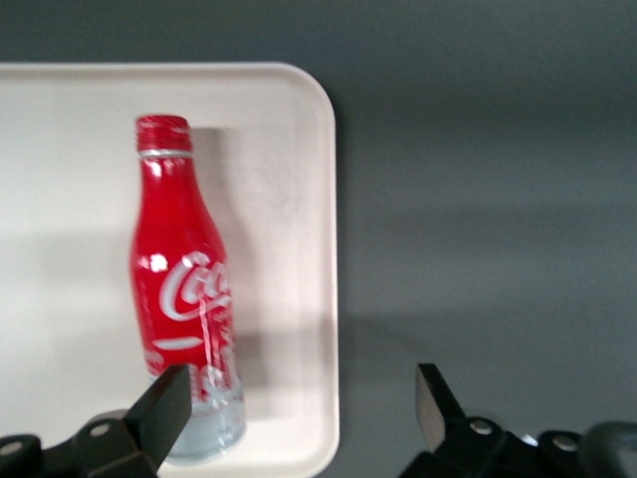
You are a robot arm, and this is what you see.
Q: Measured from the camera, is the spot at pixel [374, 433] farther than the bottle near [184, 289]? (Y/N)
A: Y.
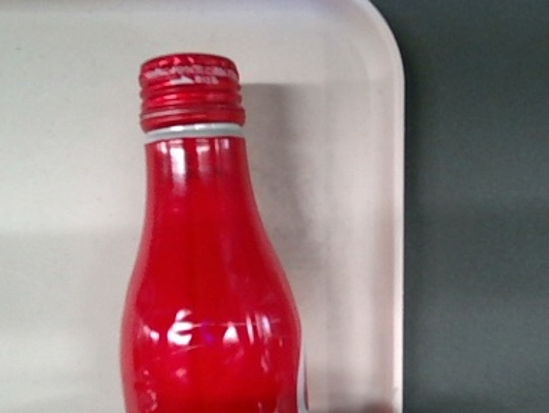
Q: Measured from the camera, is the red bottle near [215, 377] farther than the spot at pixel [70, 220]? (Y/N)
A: N.
